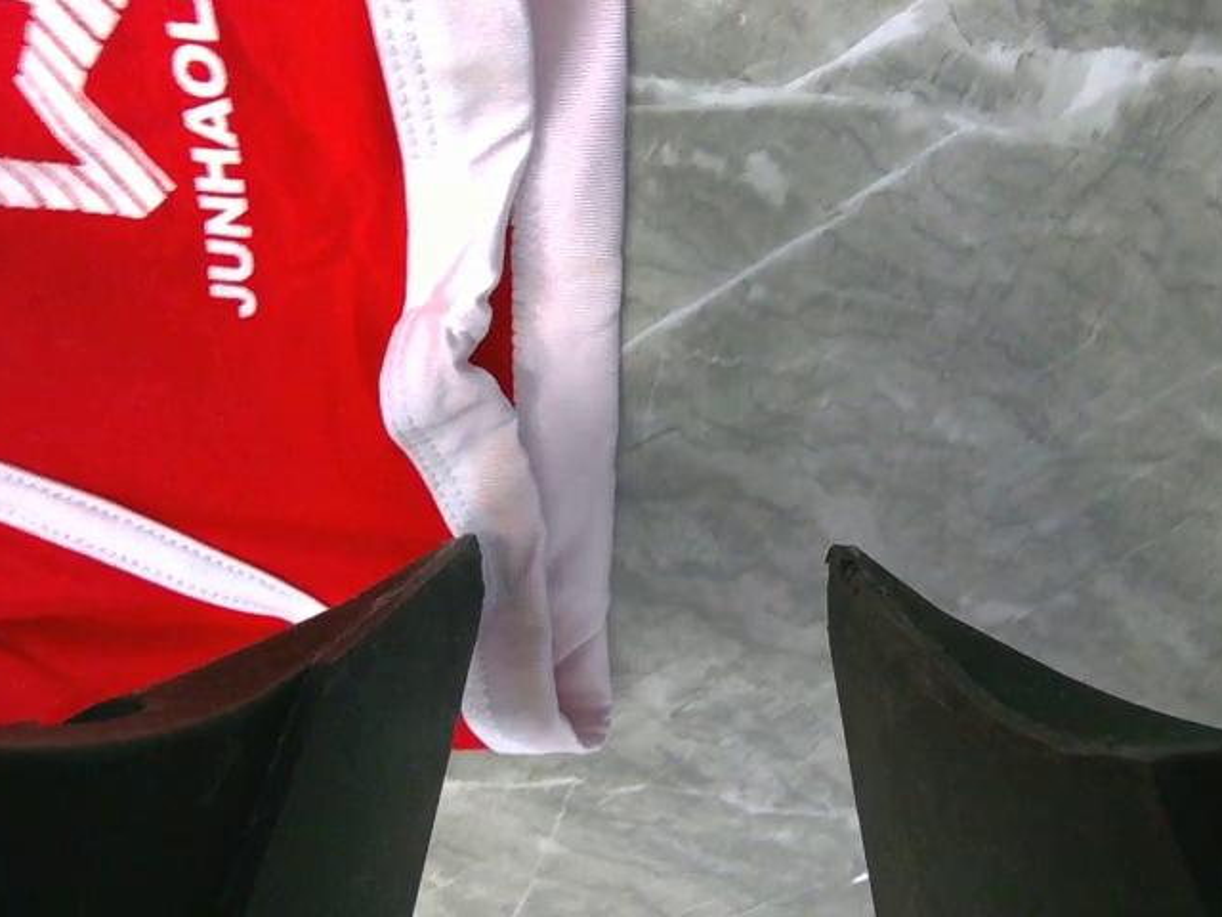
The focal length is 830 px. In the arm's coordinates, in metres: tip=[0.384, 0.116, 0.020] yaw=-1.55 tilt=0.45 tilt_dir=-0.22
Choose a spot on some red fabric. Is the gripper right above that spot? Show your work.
Red fabric: pixel (56, 354)
Going straight down, the gripper lands at: (645, 529)
Gap right in the image ~ -0.093 m
Gap up in the image ~ 0.039 m
Image right, in the arm's axes = (cos(yaw), sin(yaw)) = (cos(-1.55), sin(-1.55)) = (0.021, -1.000)
Image up, in the arm's axes = (-sin(yaw), cos(yaw)) = (1.000, 0.021)
Move = gap right * image right + gap up * image up = -0.093 * (0.021, -1.000) + 0.039 * (1.000, 0.021) = (0.037, 0.094) m
Goal = tip + move = (0.384, 0.116) + (0.037, 0.094) = (0.421, 0.210) m
Length of the move = sqrt(0.037**2 + 0.094**2) = 0.101 m
Lined up (within 0.02 m)? 0.101 >= 0.02, so no
